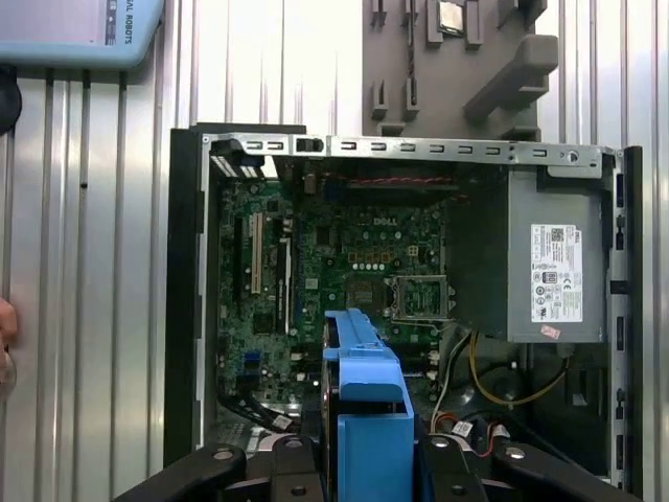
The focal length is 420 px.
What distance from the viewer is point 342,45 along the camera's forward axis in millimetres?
484

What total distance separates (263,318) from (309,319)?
5.0 centimetres

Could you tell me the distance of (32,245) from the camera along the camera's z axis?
1.499ft

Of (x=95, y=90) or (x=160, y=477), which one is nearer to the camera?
(x=160, y=477)

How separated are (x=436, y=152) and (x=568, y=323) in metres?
0.172

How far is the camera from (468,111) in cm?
47.2

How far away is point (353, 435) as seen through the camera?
11.8 centimetres

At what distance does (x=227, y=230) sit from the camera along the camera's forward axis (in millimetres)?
451

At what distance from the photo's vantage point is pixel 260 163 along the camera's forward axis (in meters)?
0.330

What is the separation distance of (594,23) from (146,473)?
748 mm

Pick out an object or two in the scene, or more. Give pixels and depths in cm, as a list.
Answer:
- grey power supply (554, 277): 32.8 cm
- motherboard (345, 261): 46.0 cm

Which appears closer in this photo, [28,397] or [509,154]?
[509,154]

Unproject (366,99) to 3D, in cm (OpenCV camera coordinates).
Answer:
(3.9, -18.2, 47.7)

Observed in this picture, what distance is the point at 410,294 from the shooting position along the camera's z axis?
1.519ft

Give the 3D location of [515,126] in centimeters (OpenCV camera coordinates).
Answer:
(21.6, -15.5, 48.5)

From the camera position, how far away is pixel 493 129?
48.4cm

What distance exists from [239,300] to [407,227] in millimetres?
201

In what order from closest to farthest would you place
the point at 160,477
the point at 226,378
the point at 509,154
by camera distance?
the point at 160,477, the point at 509,154, the point at 226,378
